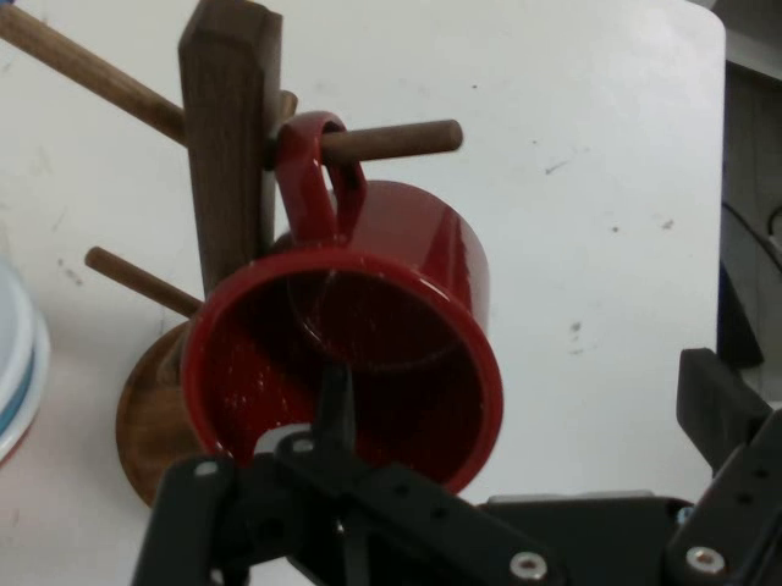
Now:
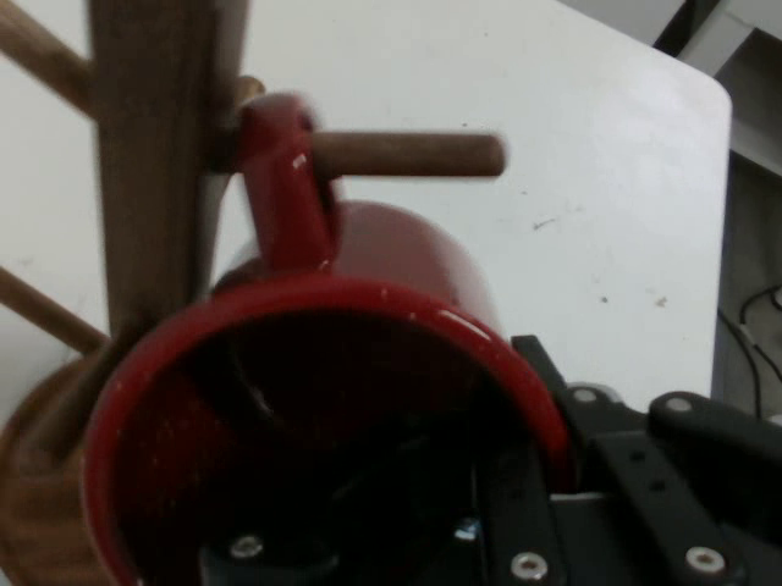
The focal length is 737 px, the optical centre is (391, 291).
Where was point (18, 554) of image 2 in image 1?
[150, 482]
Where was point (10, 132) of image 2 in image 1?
[87, 142]
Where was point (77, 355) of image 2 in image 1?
[172, 323]
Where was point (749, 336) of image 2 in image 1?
[778, 247]
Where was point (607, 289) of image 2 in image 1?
[617, 220]
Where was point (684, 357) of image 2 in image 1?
[691, 273]
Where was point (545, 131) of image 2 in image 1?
[550, 81]
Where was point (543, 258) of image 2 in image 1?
[556, 199]
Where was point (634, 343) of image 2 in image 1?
[644, 266]
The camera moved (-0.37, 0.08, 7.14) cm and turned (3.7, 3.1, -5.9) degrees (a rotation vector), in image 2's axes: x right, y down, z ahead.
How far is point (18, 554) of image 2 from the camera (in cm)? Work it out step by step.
Match in image 1: (150, 482)
Lens distortion: small
Corrected for the turn = (150, 482) rotated by (-3.7, -3.1, 5.9) degrees = (78, 509)
Parallax in x = 78 - 18 = 60 px
Pixels from centre = 78 - 391 = -313 px
Depth = (focal length * move right - pixels from centre * move ahead) / parallax = (737 * (-0.37) - (-313) * 7.14) / 60 = (-272.69 - (-2234.82)) / 60 = 1962.13 / 60 = 32.7 cm
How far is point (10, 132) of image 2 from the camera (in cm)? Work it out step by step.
Match in image 1: (87, 142)
Lens distortion: small
Corrected for the turn = (87, 142) rotated by (-3.7, -3.1, 5.9) degrees = (58, 155)
Parallax in x = 58 - 10 = 48 px
Pixels from centre = 58 - 391 = -333 px
Depth = (focal length * move right - pixels from centre * move ahead) / parallax = (737 * (-0.37) - (-333) * 7.14) / 48 = (-272.69 - (-2377.62)) / 48 = 2104.93 / 48 = 43.9 cm
